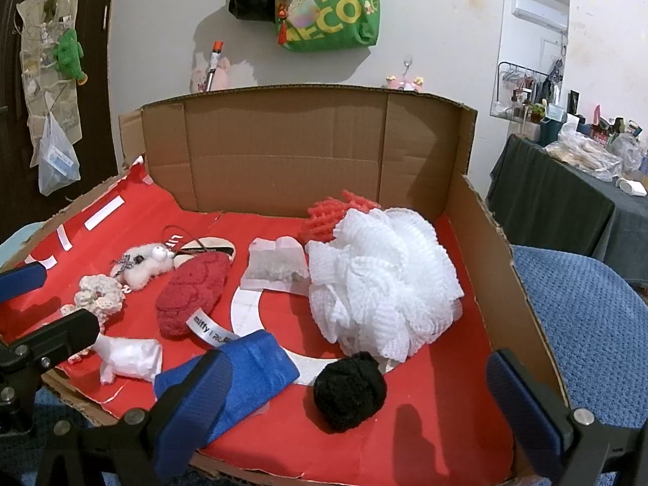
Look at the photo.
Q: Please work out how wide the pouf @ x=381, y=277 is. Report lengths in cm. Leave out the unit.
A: 8
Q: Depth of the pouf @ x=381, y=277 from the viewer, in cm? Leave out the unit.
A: 16
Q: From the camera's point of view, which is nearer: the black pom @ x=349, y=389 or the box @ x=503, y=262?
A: black pom
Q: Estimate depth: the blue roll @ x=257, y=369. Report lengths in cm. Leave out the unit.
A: 15
